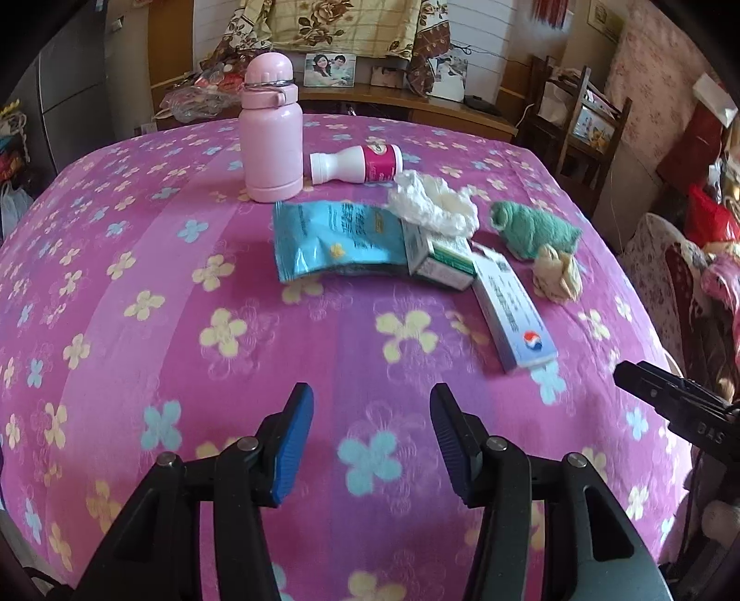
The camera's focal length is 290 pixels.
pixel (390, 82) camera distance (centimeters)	111.8
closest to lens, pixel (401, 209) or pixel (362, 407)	pixel (362, 407)
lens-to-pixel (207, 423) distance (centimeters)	14.6
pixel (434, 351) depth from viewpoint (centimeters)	19.6
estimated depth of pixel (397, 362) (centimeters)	18.8
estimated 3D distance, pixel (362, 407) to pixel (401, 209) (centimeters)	14.0
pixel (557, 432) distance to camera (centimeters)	16.4
